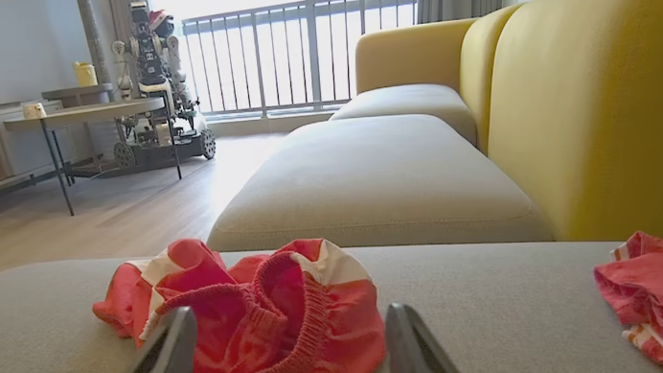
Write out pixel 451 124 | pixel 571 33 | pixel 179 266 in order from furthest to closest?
pixel 451 124
pixel 571 33
pixel 179 266

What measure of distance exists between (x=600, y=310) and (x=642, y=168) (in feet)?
1.222

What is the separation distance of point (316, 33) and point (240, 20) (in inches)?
27.02

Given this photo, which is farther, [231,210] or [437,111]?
[437,111]

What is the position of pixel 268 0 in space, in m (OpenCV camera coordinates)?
(-0.543, -1.542, 4.309)

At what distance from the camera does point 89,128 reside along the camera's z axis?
3.339 m

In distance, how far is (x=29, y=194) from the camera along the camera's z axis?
9.092ft

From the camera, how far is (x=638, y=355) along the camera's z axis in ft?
1.031

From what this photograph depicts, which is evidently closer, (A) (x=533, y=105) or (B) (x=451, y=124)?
(A) (x=533, y=105)

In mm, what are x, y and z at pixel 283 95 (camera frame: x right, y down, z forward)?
(-443, -798, 4450)

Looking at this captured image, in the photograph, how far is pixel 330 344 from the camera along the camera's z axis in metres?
0.283

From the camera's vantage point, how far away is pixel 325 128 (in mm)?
1651

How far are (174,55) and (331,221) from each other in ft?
9.232

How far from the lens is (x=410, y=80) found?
10.125ft

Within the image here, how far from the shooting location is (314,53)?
4325 millimetres

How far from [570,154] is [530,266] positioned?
359 millimetres

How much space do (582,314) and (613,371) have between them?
6.7 cm

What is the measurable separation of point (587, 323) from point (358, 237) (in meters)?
0.439

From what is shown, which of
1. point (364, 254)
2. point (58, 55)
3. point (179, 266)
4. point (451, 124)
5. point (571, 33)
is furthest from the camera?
point (58, 55)

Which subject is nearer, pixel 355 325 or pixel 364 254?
pixel 355 325

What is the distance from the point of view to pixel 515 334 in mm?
343

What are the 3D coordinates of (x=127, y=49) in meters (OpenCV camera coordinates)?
(-1.353, -0.904, 3.230)

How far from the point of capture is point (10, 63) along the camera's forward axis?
300.5 centimetres
